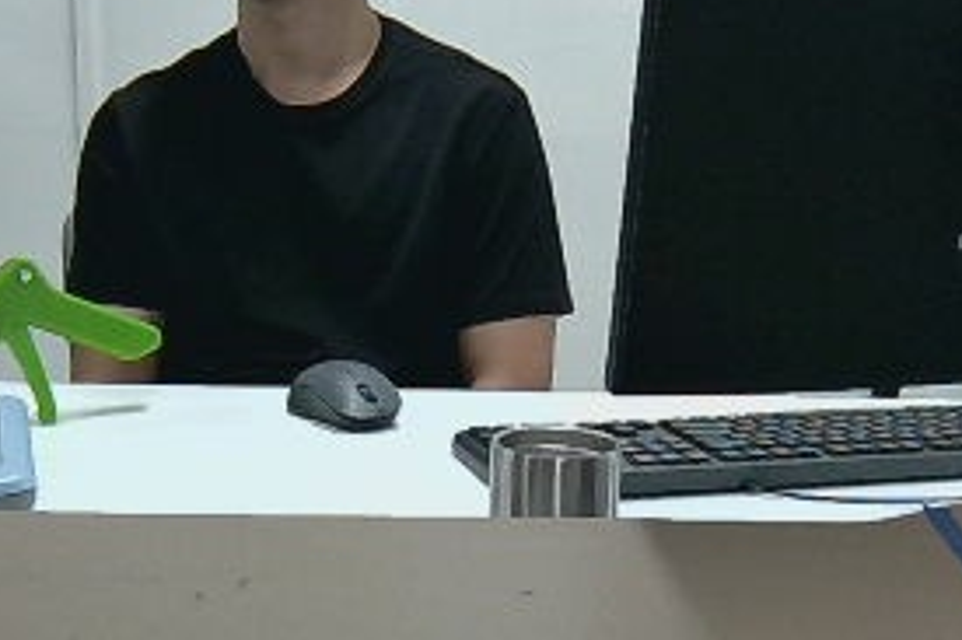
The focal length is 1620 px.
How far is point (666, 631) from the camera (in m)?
0.545
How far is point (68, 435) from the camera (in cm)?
116.0
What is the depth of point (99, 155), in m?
1.534
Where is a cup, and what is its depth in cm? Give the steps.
Location: (543, 470)
Opposite edges: (491, 472), (620, 472)
Size in the image = 620 - 491 = 129 px
Physical size ≈ 5.6 cm
Depth = focal length · physical size / size in the image = 1620 · 5.6 / 129 = 70.3 cm
